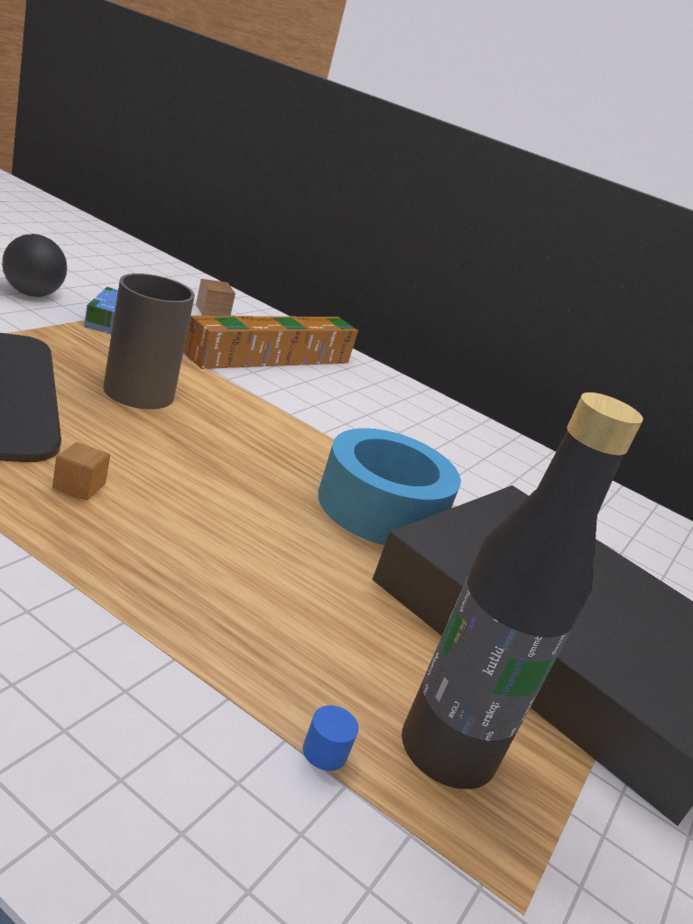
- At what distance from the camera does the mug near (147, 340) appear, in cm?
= 71.5
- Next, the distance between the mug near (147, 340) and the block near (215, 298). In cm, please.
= 29.1
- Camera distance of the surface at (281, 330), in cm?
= 90.0
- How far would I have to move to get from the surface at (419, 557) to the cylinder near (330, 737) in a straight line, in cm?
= 17.3
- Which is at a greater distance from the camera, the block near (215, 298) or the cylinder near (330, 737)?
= block
